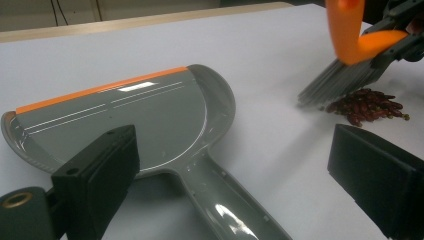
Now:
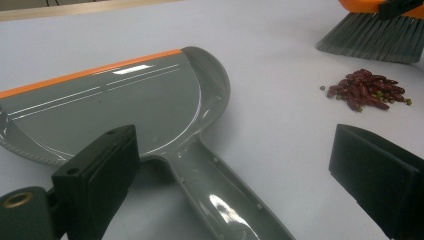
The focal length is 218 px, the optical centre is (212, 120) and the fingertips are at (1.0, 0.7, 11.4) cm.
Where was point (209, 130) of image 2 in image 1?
[215, 145]
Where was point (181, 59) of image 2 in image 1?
[187, 76]
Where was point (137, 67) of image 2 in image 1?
[143, 84]
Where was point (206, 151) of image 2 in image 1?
[214, 165]
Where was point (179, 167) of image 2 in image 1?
[188, 180]
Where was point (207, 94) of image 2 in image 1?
[213, 111]
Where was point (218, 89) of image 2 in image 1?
[223, 106]
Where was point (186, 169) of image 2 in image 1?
[195, 182]
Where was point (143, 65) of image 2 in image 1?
[148, 82]
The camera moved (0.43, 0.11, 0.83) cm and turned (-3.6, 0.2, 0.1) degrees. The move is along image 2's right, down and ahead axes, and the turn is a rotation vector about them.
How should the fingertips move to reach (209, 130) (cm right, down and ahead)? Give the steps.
In image 1: (215, 145)
Lens distortion: small
Without the rotation = (215, 145) rotated by (3.6, -0.2, -0.1) degrees = (214, 131)
Parallax in x = 214 − 209 = 5 px, too small to triangulate
Depth by eye ≈ 18.8 cm
Right of the camera = (x − centre x) × depth / focal length = (209 − 212) × 18.8 / 218 = -0.3 cm
Down from the camera = (y − centre y) × depth / focal length = (130 − 120) × 18.8 / 218 = 0.9 cm
From the fingertips = (right, down, depth) − fingertips = (-0.3, 0.9, 18.8) − (1.0, 0.7, 11.4) = (-1.3, 0.2, 7.4) cm
Between the fingers? no
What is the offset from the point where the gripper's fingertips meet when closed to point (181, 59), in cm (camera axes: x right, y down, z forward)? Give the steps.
In image 1: (187, 76)
Lens distortion: small
Without the rotation = (187, 76) rotated by (3.6, -0.2, -0.1) degrees = (186, 62)
Parallax in x = 186 − 181 = 5 px, too small to triangulate
Depth by eye ≈ 24.3 cm
Right of the camera = (x − centre x) × depth / focal length = (181 − 212) × 24.3 / 218 = -3.5 cm
Down from the camera = (y − centre y) × depth / focal length = (59 − 120) × 24.3 / 218 = -6.8 cm
From the fingertips = (right, down, depth) − fingertips = (-3.5, -6.8, 24.3) − (1.0, 0.7, 11.4) = (-4.5, -7.5, 12.9) cm
Between the fingers? no
